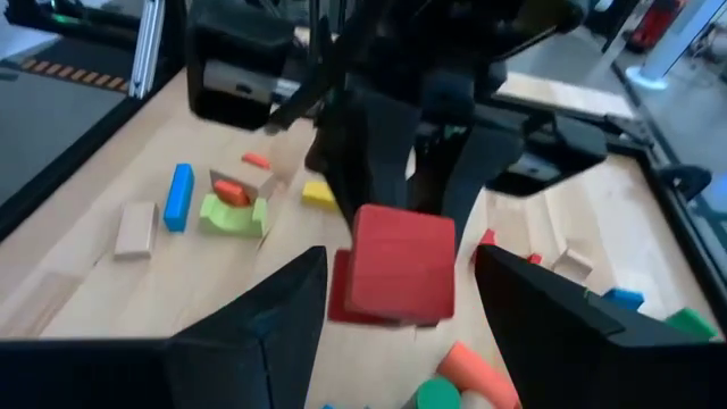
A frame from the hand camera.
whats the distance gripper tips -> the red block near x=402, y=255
6mm
